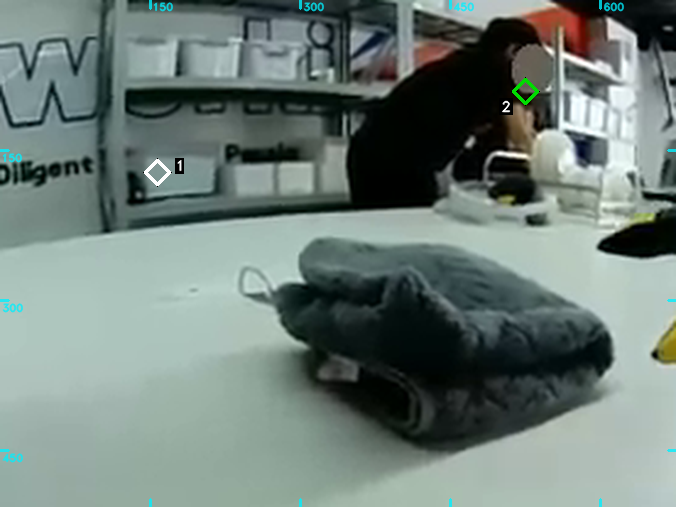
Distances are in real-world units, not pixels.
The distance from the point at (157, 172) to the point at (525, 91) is 169 centimetres.
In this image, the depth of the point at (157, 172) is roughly 241 centimetres.
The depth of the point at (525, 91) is 180 centimetres.
